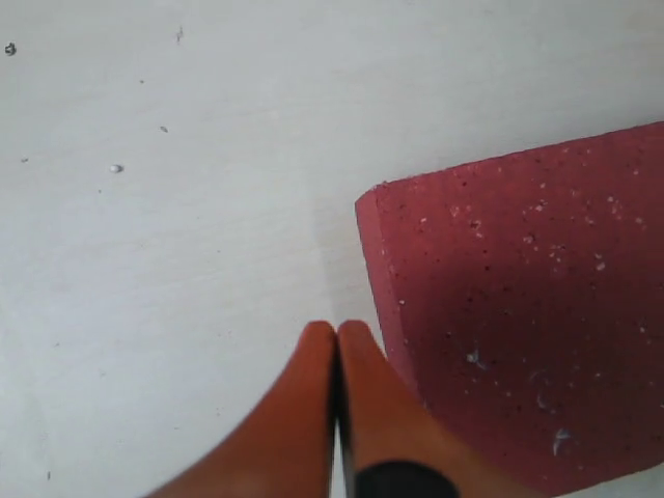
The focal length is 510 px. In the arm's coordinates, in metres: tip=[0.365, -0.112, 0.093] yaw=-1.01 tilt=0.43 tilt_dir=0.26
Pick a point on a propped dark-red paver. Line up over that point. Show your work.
Propped dark-red paver: at (515, 265)
Spot straight below the gripper: (303, 310)
Error right in the picture ≈ 0.069 m
Error up in the picture ≈ 0.021 m
Picture right, in the arm's axes = (cos(yaw), sin(yaw)) = (cos(-1.01), sin(-1.01)) = (0.532, -0.847)
Picture up, in the arm's axes = (-sin(yaw), cos(yaw)) = (0.847, 0.532)
Move = error right × picture right + error up × picture up = 0.069 × (0.532, -0.847) + 0.021 × (0.847, 0.532) = (0.054, -0.047) m
New position = tip + move = (0.365, -0.112) + (0.054, -0.047) = (0.419, -0.159) m
Distance to move = √(0.054² + (-0.047)²) = 0.072 m
Lined up before the move (within 0.02 m)? 0.072 ≥ 0.02, so no
